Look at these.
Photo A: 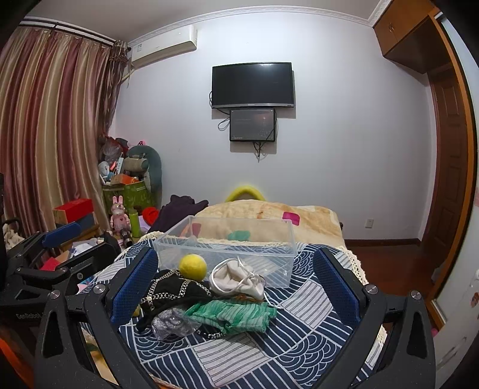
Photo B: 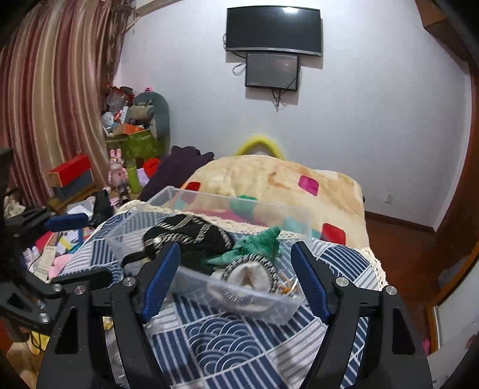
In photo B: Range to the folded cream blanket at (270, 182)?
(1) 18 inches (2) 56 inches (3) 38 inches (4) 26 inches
(4) 26 inches
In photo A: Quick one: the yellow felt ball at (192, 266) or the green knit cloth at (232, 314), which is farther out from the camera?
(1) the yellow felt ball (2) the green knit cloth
(1) the yellow felt ball
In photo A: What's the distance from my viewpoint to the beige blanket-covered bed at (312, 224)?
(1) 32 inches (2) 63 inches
(1) 32 inches
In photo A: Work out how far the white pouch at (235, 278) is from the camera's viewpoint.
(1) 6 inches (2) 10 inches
(2) 10 inches
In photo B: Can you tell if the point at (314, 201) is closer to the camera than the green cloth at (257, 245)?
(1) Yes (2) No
(2) No
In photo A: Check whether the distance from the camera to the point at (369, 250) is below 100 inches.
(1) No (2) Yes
(2) Yes
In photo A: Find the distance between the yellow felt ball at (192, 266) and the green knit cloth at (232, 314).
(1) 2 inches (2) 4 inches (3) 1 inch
(2) 4 inches
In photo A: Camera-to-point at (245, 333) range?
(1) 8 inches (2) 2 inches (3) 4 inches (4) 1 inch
(1) 8 inches
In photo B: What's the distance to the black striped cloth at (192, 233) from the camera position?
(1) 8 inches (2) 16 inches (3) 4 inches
(1) 8 inches
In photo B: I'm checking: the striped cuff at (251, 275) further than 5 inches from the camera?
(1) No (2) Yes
(2) Yes
